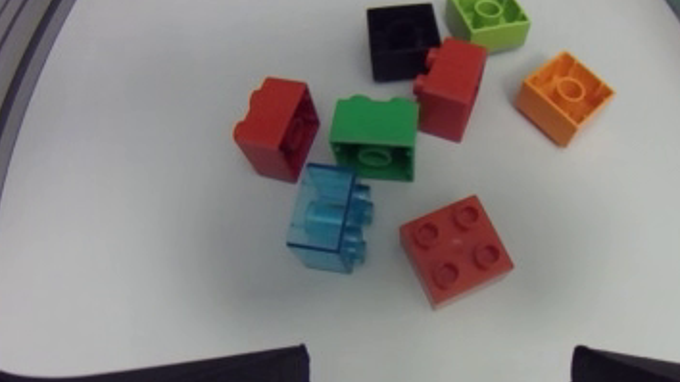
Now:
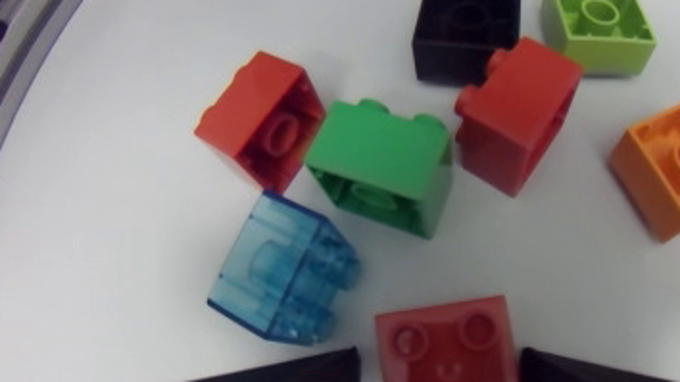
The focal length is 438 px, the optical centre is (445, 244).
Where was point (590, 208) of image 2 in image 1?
[511, 138]
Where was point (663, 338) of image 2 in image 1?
[582, 211]
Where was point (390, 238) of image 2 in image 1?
[384, 188]
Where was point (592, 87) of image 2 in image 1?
[493, 60]
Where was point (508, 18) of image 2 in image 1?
[428, 26]
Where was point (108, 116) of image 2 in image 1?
[115, 160]
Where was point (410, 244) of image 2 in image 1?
[399, 188]
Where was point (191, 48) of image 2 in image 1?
[178, 92]
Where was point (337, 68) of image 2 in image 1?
[309, 84]
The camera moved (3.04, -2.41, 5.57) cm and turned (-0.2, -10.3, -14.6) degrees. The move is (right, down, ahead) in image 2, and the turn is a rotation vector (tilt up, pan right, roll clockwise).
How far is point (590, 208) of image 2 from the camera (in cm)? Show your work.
Match in image 1: (511, 138)
Lens distortion: small
Corrected for the turn = (511, 138) rotated by (0.2, 10.3, 14.6) degrees = (621, 162)
Shift in y = 162 - 208 = -46 px
Pixels from centre = 162 - 244 = -82 px
Depth = (focal length · move down - pixels from centre · move ahead) / shift = (438 · (-2.41) - (-82) · 5.57) / (-46) = (-1055.58 - (-456.74)) / (-46) = -598.84 / (-46) = 13.0 cm
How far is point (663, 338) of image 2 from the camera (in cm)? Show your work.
Match in image 1: (582, 211)
Lens distortion: too large to triangulate
Estimated depth ≈ 11.6 cm
